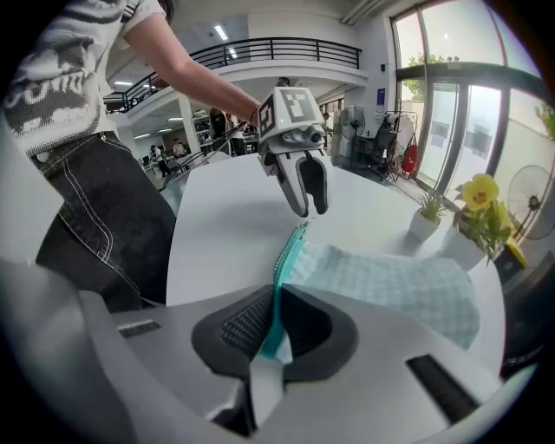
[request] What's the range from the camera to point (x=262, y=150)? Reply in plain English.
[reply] Point (x=262, y=150) sits about 0.200 m away.
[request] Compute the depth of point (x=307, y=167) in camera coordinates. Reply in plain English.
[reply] Approximately 0.219 m.
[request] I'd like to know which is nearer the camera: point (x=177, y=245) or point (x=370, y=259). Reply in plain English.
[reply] That would be point (x=370, y=259).
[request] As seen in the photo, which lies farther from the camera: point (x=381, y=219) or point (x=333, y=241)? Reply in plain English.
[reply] The farther one is point (x=381, y=219).
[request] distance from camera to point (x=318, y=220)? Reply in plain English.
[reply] Close to 0.243 m.
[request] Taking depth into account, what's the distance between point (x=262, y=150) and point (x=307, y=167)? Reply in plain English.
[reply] Approximately 0.083 m.
